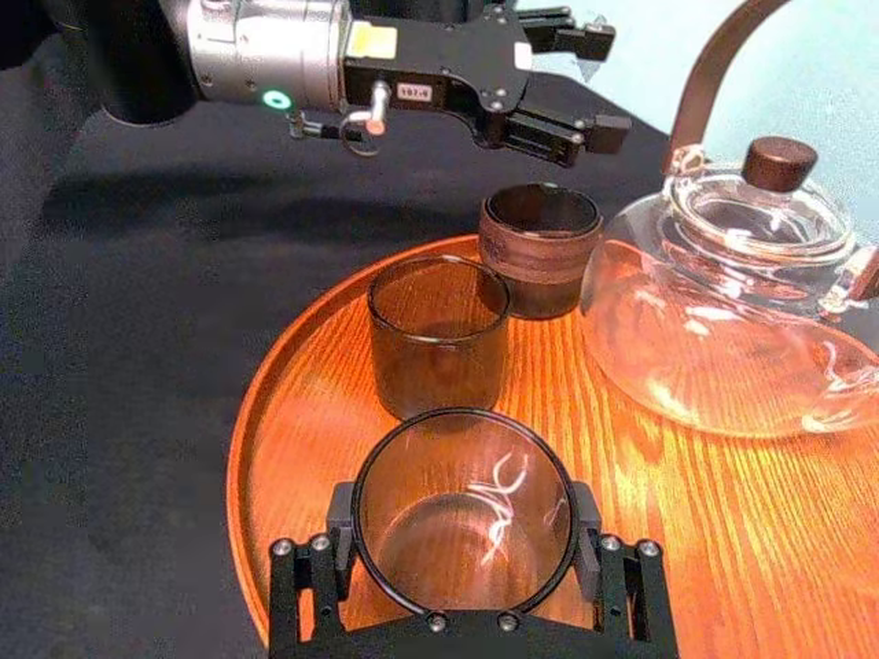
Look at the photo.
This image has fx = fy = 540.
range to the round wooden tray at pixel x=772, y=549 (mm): 217
